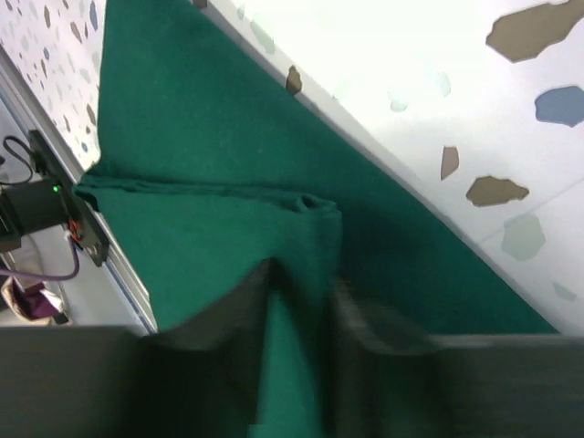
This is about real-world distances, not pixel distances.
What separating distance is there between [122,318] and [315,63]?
49.2 centimetres

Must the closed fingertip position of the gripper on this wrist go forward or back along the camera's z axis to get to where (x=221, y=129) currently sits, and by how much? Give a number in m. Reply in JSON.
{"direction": "forward", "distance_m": 0.020}

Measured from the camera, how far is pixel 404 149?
149mm

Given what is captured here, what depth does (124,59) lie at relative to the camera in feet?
0.64

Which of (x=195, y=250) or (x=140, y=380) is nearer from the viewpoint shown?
(x=140, y=380)

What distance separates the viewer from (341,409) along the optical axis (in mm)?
88

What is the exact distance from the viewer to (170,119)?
0.19m

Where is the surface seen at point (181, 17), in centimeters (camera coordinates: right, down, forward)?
(-6.0, -10.5, 18.0)

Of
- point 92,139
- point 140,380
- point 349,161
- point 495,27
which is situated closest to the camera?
point 140,380

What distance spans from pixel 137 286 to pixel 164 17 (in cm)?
33.2

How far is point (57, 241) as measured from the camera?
0.62 metres

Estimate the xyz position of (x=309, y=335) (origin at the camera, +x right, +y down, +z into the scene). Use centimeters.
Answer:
(0.4, 4.2, 13.6)

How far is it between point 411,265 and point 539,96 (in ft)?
0.25

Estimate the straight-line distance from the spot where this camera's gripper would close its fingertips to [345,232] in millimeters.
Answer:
27

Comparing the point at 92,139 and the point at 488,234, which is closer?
the point at 488,234

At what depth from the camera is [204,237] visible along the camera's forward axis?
0.17 m

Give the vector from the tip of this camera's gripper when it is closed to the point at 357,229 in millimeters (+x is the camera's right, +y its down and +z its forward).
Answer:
(26, -16, 5)

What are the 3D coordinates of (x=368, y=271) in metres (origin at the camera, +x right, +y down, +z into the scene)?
(0.030, 0.020, 0.156)

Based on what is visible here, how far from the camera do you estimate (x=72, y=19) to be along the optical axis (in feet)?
1.00

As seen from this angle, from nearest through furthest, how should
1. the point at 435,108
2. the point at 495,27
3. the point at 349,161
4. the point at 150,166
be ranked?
the point at 495,27 → the point at 435,108 → the point at 349,161 → the point at 150,166

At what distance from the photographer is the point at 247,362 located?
82 mm

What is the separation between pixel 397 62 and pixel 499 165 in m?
0.06

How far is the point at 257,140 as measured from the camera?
0.16 metres

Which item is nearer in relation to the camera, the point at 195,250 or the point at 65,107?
the point at 195,250

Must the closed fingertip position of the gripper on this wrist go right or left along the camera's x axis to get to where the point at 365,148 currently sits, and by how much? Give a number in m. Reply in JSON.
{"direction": "right", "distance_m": 0.031}

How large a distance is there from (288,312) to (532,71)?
4.66 inches

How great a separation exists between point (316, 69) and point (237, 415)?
14.4 cm
